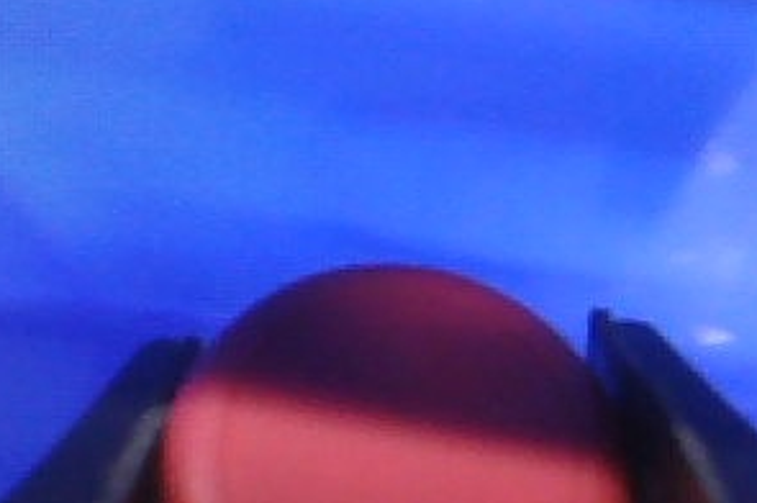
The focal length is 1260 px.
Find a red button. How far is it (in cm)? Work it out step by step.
Location: (399, 501)
Opposite edges: (165, 495), (627, 495)
Span in the image = 627 - 165 = 462 px
Actual span ≈ 3.4 cm
Distance = focal length · actual span / span in the image = 1260 · 3.4 / 462 = 9.3 cm
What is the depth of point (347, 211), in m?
0.140
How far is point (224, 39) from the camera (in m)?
0.114
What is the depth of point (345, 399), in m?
0.096
